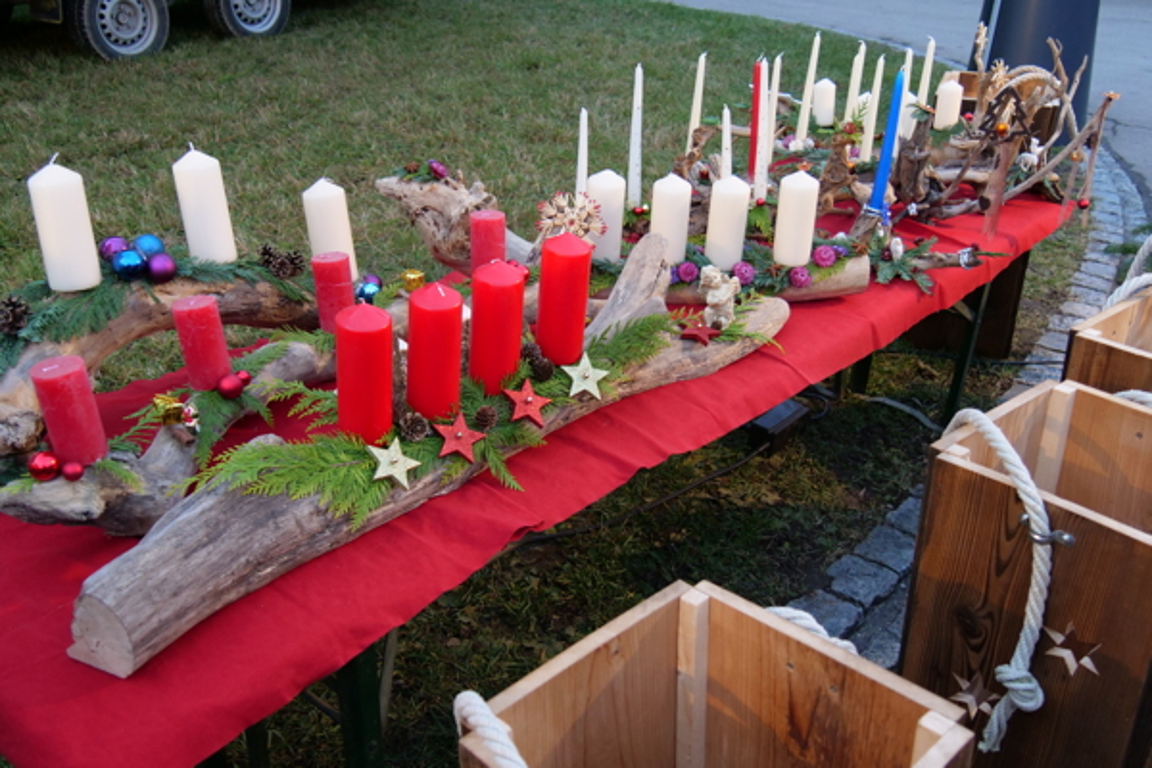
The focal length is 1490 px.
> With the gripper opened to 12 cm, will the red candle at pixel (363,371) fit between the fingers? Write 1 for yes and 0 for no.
1
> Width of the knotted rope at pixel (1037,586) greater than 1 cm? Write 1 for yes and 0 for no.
1
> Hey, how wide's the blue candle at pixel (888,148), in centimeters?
Roughly 2.1 cm
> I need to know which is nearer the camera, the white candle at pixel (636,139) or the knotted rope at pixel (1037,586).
The knotted rope
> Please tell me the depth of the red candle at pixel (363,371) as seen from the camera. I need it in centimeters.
Roughly 160.7 cm
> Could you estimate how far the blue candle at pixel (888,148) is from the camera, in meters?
Roughly 2.260 m
